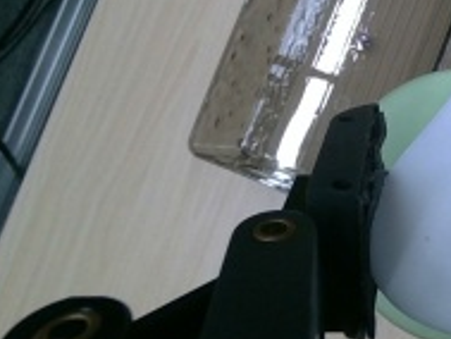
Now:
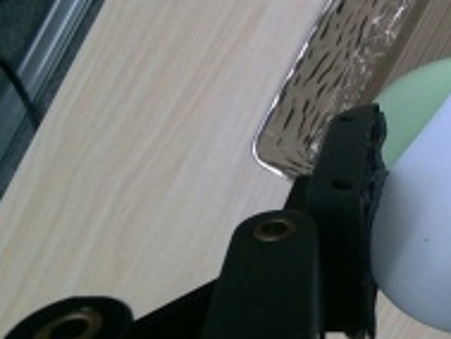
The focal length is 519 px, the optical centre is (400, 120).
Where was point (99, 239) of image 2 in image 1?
[86, 244]
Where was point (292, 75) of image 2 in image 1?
[212, 88]
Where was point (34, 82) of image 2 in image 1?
[20, 146]
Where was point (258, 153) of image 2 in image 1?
[194, 149]
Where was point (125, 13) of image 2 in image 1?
[91, 64]
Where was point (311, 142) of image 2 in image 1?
[242, 143]
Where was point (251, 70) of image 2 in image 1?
[192, 95]
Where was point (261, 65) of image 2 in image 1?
[199, 91]
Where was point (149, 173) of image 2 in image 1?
[121, 185]
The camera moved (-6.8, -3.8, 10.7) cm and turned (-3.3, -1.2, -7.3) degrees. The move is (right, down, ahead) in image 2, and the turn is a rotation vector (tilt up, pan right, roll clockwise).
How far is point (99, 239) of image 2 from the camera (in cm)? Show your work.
Match in image 1: (86, 244)
Lens distortion: small
Without the rotation = (86, 244) rotated by (3.3, 1.2, 7.3) degrees = (93, 172)
Parallax in y = 172 - 239 = -67 px
Pixels from centre = 172 - 120 = 52 px
Depth = (focal length * move down - pixels from centre * move ahead) / parallax = (519 * (-3.8) - 52 * 10.7) / (-67) = (-1972.2 - 556.4) / (-67) = -2528.6 / (-67) = 37.7 cm
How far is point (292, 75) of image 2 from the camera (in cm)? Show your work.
Match in image 1: (212, 88)
Lens distortion: small
Without the rotation = (212, 88) rotated by (3.3, 1.2, 7.3) degrees = (230, 35)
Parallax in x = 230 - 292 = -62 px
Pixels from centre = 230 - 400 = -170 px
Depth = (focal length * move right - pixels from centre * move ahead) / parallax = (519 * (-6.8) - (-170) * 10.7) / (-62) = (-3529.2 - (-1819)) / (-62) = -1710.2 / (-62) = 27.6 cm
